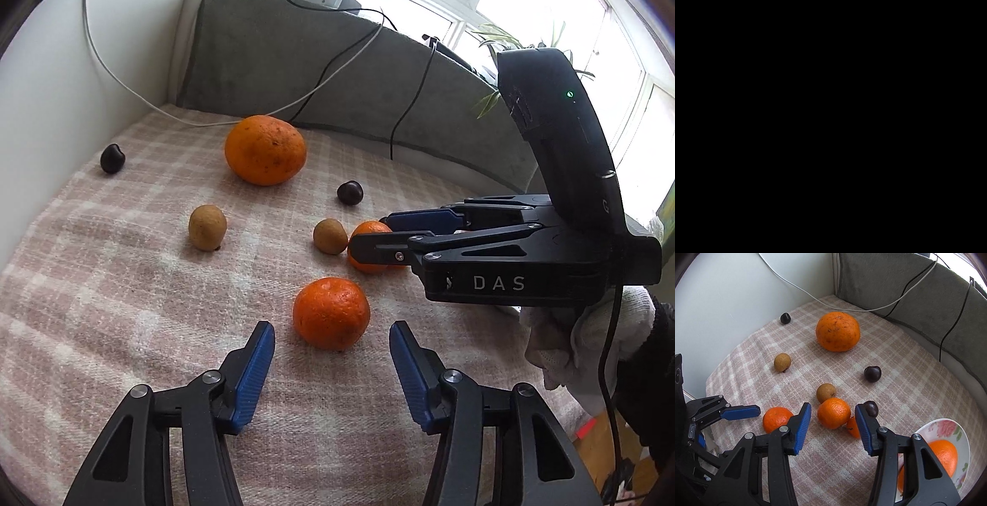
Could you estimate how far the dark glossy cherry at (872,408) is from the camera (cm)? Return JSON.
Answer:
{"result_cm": 13.0}
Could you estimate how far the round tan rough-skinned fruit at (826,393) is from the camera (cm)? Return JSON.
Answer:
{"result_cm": 14.3}
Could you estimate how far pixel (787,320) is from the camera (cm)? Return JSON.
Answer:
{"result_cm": 25.4}
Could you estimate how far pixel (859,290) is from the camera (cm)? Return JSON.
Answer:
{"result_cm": 26.9}
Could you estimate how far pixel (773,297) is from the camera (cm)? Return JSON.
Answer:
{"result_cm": 23.6}
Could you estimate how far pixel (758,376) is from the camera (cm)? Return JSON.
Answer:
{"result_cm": 18.1}
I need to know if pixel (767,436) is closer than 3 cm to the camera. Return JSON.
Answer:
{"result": false}
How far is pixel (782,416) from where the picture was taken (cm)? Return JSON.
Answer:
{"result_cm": 11.8}
